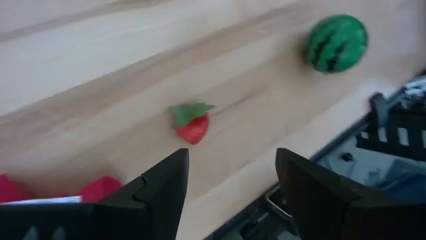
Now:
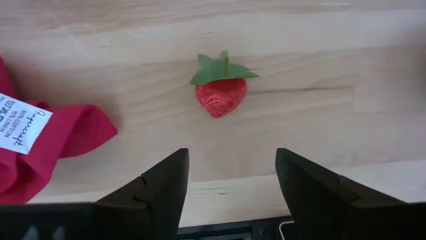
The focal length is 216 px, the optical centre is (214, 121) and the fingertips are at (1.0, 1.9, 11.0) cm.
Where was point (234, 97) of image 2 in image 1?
[205, 125]
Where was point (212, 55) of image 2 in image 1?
[175, 104]
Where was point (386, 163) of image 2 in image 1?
[304, 125]
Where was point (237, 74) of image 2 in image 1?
[203, 109]
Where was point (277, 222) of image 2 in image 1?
[264, 195]
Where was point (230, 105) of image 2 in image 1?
[204, 131]
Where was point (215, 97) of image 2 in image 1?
[195, 130]
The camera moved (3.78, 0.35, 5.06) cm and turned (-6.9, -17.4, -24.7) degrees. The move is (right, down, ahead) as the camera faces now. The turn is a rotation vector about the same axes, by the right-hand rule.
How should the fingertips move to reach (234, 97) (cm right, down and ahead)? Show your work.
Match in image 1: (205, 125)
Lens distortion: small
Without the rotation = (205, 125) rotated by (6.9, 17.4, 24.7) degrees = (275, 109)
Shift in x = 275 - 234 = 41 px
Pixels from centre = 275 - 214 = 61 px
Depth = (focal length * move right - pixels from centre * move ahead) / shift = (216 * 3.78 - 61 * 5.06) / 41 = (816.48 - 308.66) / 41 = 507.82 / 41 = 12.4 cm
Right of the camera = (x - centre x) * depth / focal length = (234 - 214) * 12.4 / 216 = 1.1 cm
Down from the camera = (y - centre y) * depth / focal length = (97 - 121) * 12.4 / 216 = -1.4 cm
Offset = (right, down, depth) - fingertips = (1.1, -1.4, 12.4) - (1.0, 1.9, 11.0) = (0.1, -3.3, 1.4) cm
Is that point where the fingertips would close? no
